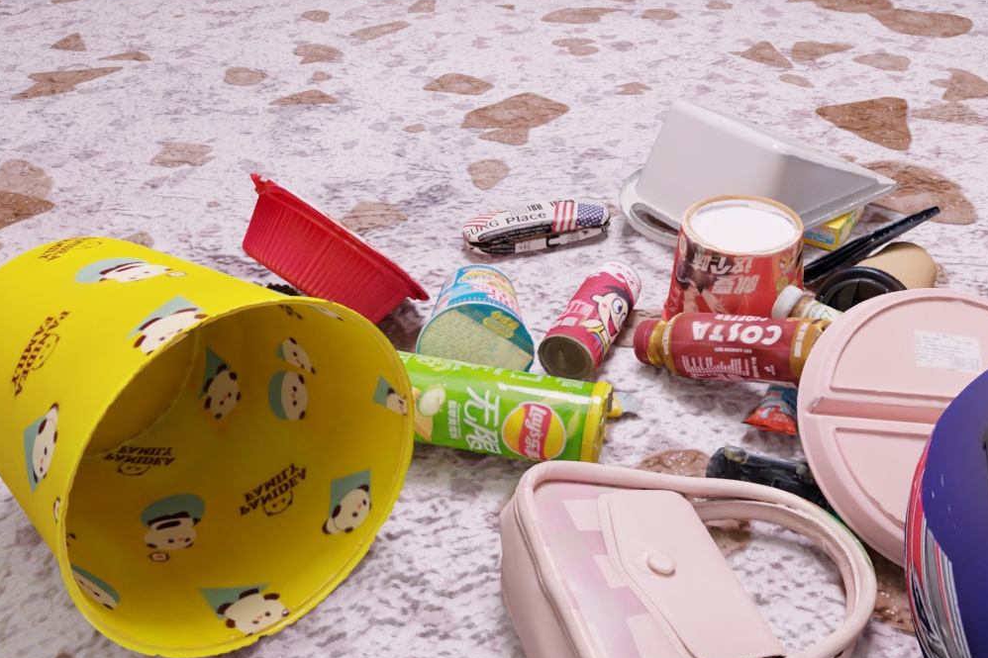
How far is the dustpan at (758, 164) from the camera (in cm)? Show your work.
Edge pixels: (671, 104), (895, 189)
True span ≈ 26.5 cm
Apparent span = √((895 - 671)² + (189 - 104)²) = 240 px
Focal length ≈ 910 px
Distance = focal length · true span / apparent span = 910 · 26.5 / 240 = 100.5 cm
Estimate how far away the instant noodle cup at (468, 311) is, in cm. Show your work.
Edge pixels: (415, 348), (535, 348)
True span ≈ 10.5 cm
Apparent span = 535 - 415 = 120 px
Distance = focal length · true span / apparent span = 910 · 10.5 / 120 = 79.6 cm
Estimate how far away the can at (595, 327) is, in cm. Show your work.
Edge pixels: (626, 264), (554, 376)
True span ≈ 12.1 cm
Apparent span = √((626 - 554)² + (376 - 264)²) = 133 px
Distance = focal length · true span / apparent span = 910 · 12.1 / 133 = 82.8 cm
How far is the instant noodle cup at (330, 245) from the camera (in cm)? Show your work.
Edge pixels: (251, 180), (428, 295)
True span ≈ 19.1 cm
Apparent span = √((428 - 251)² + (295 - 180)²) = 211 px
Distance = focal length · true span / apparent span = 910 · 19.1 / 211 = 82.4 cm
